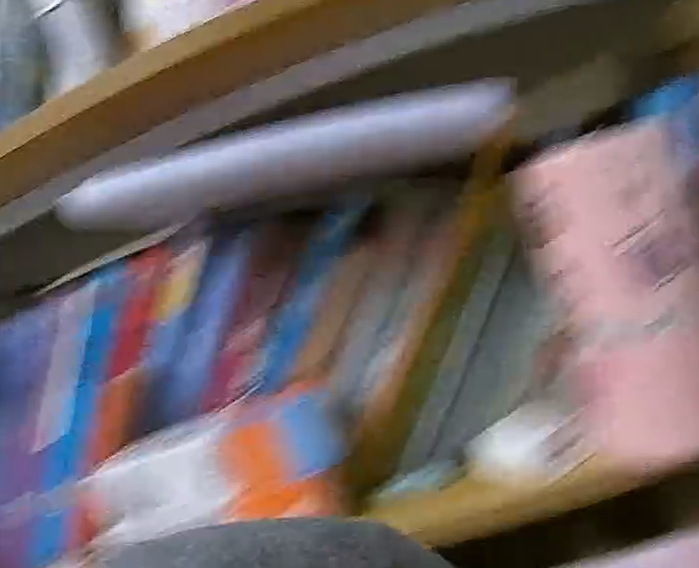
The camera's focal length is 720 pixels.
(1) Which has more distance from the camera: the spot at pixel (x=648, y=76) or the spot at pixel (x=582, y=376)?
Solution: The spot at pixel (x=648, y=76)
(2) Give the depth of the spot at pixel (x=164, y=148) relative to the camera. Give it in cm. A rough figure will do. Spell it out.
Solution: Fifty centimetres
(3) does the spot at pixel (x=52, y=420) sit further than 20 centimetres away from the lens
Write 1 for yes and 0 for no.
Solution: 1
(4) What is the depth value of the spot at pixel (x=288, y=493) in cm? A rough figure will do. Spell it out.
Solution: Forty-one centimetres
